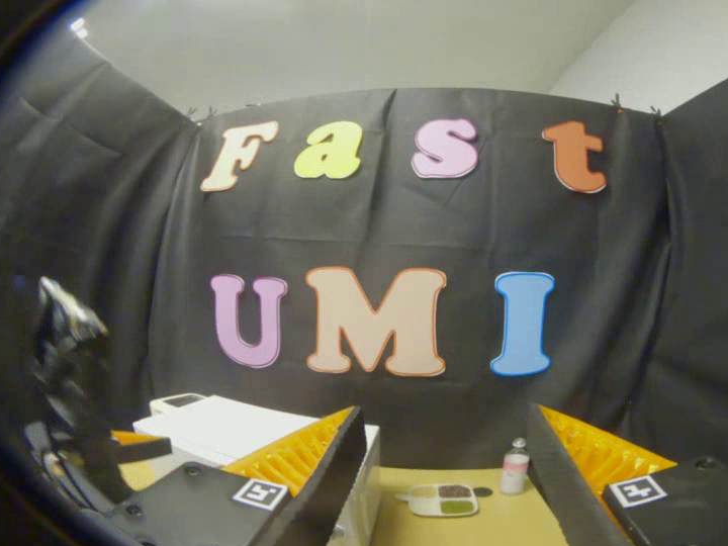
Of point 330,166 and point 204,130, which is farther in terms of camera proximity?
point 204,130

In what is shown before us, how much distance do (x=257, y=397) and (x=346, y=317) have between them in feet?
1.32

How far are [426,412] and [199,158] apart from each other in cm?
121.6

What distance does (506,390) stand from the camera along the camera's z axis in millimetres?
728

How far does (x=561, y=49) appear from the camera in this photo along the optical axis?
1361mm

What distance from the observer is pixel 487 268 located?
77.0 centimetres

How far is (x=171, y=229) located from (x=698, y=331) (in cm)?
162.5

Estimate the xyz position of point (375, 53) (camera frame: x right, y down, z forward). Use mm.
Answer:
(-41, -1599, 1670)

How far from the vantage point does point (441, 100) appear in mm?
878

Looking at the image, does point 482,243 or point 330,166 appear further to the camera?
point 330,166

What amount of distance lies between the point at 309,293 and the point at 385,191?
0.37m

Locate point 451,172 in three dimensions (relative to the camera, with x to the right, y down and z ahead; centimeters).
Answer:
(22.7, -31.4, 82.6)

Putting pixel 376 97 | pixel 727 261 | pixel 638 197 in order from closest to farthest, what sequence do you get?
1. pixel 727 261
2. pixel 638 197
3. pixel 376 97

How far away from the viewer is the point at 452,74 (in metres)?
1.88

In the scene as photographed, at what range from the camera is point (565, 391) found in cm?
68.3

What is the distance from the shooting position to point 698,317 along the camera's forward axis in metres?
0.47

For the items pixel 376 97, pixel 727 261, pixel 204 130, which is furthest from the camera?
pixel 204 130

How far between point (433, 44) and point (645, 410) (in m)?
2.38

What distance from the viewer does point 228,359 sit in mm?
906

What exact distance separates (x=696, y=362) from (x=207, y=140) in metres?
1.74

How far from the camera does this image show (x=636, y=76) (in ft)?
2.63

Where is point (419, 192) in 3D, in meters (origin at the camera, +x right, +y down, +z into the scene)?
(0.141, -0.245, 0.840)

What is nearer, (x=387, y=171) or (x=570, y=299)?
(x=570, y=299)
